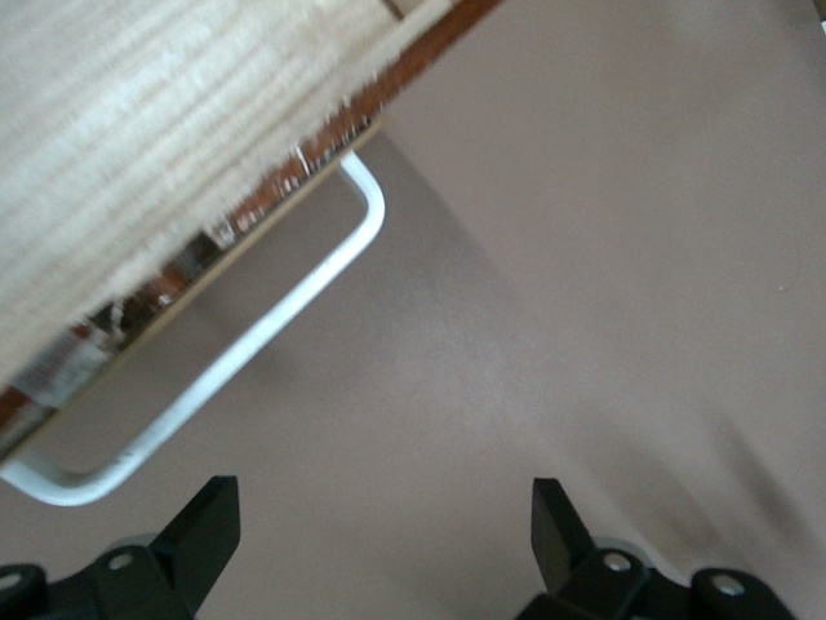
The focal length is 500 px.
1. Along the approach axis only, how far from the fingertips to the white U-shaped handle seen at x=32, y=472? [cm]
approximately 0.9cm
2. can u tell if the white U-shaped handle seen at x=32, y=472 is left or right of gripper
left
